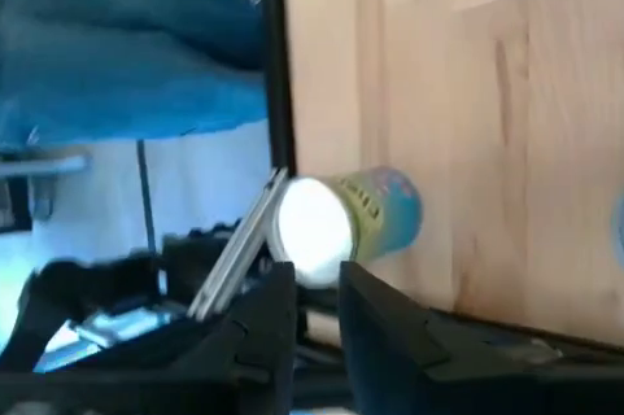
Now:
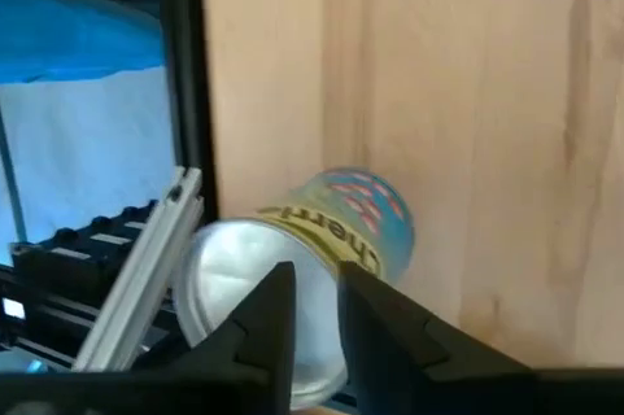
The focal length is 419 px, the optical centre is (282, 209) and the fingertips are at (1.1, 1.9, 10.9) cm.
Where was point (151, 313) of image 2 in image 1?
[245, 266]
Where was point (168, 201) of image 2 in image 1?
[265, 190]
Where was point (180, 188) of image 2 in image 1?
[273, 181]
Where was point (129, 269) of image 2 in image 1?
[233, 238]
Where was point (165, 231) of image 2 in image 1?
[261, 209]
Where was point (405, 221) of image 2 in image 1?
[412, 196]
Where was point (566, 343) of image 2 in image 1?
[522, 268]
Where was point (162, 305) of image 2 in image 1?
[256, 256]
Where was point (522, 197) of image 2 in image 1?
[481, 170]
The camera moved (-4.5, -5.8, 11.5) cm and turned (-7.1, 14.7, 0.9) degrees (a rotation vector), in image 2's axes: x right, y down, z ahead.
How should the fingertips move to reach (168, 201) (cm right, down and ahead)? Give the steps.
Match in image 1: (265, 190)
Lens distortion: small
Corrected for the turn = (265, 190) rotated by (7.1, -14.7, -0.9) degrees = (152, 136)
Parallax in y = 136 - 201 = -65 px
Pixels from centre = 136 - 209 = -73 px
Depth = (focal length × move down - pixels from centre × move ahead) / parallax = (419 × (-5.8) - (-73) × 11.5) / (-65) = (-2430.2 - (-839.5)) / (-65) = -1590.7 / (-65) = 24.5 cm
Right of the camera = (x - centre x) × depth / focal length = (168 - 282) × 24.5 / 419 = -6.7 cm
Down from the camera = (y - centre y) × depth / focal length = (201 - 209) × 24.5 / 419 = -0.5 cm
Offset = (right, down, depth) - fingertips = (-6.7, -0.5, 24.5) - (1.1, 1.9, 10.9) = (-7.8, -2.4, 13.6) cm
Between the fingers? no
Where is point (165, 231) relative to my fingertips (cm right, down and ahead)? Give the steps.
Match in image 1: (261, 209)
Lens distortion: small
Corrected for the turn = (261, 209) rotated by (7.1, -14.7, -0.9) degrees = (148, 156)
Parallax in y = 156 - 231 = -75 px
Pixels from centre = 156 - 209 = -53 px
Depth = (focal length × move down - pixels from centre × move ahead) / parallax = (419 × (-5.8) - (-53) × 11.5) / (-75) = (-2430.2 - (-609.5)) / (-75) = -1820.7 / (-75) = 24.3 cm
Right of the camera = (x - centre x) × depth / focal length = (165 - 282) × 24.3 / 419 = -6.8 cm
Down from the camera = (y - centre y) × depth / focal length = (231 - 209) × 24.3 / 419 = 1.3 cm
Offset = (right, down, depth) - fingertips = (-6.8, 1.3, 24.3) - (1.1, 1.9, 10.9) = (-7.9, -0.6, 13.4) cm
Between the fingers? no
